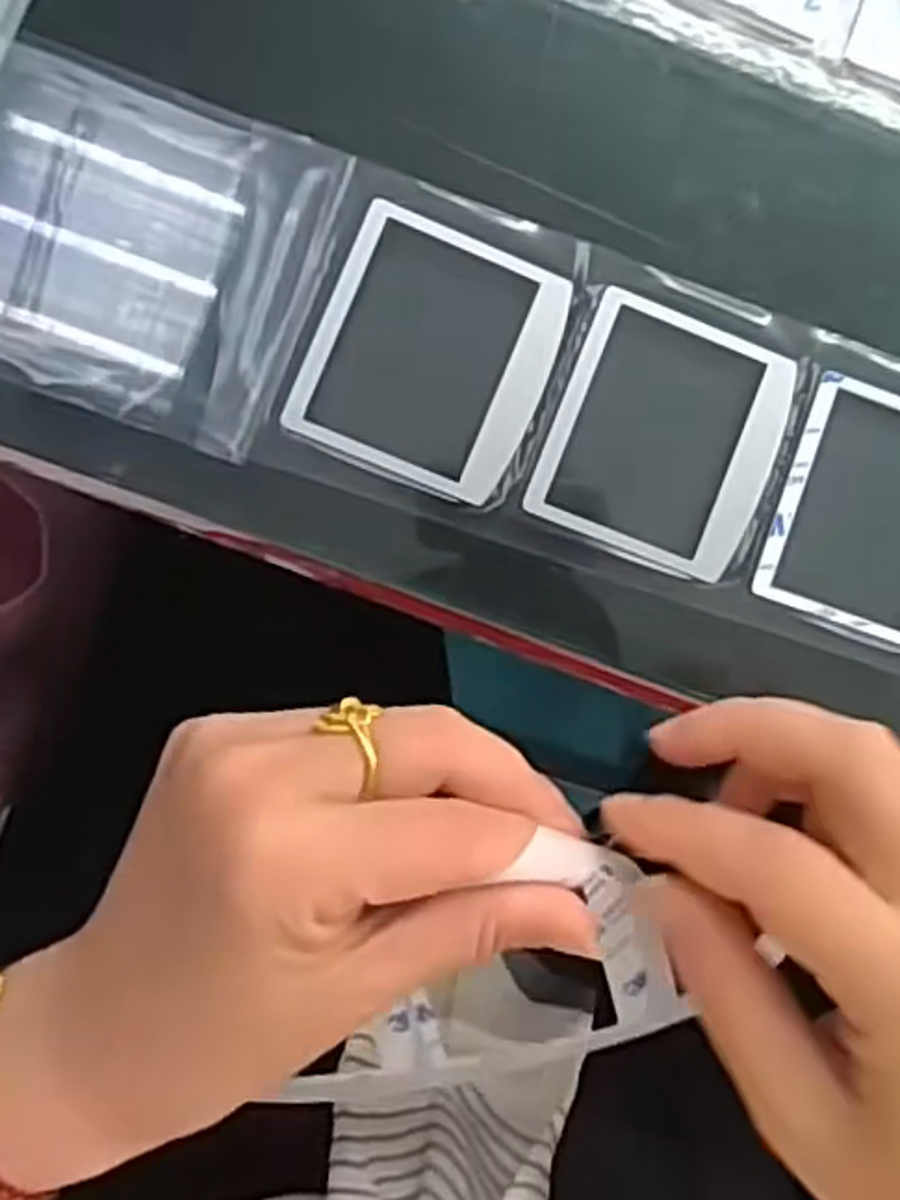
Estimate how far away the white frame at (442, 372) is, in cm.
29.6
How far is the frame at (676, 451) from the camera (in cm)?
30.4
